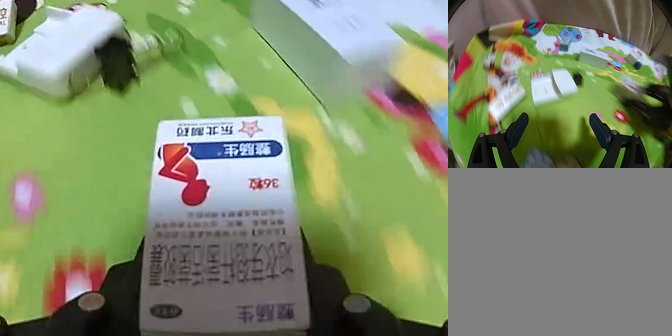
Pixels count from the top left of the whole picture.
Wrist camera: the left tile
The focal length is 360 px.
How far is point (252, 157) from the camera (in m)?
0.102
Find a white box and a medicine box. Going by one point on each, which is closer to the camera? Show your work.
White box: pixel (63, 58), depth ≈ 16.4 cm
Medicine box: pixel (224, 228), depth ≈ 8.8 cm
Compare the depths: 8.8 < 16.4
Closer to the camera: medicine box
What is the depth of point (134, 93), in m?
0.180
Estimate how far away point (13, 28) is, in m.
0.215
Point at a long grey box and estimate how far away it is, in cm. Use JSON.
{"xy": [313, 35], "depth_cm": 16.1}
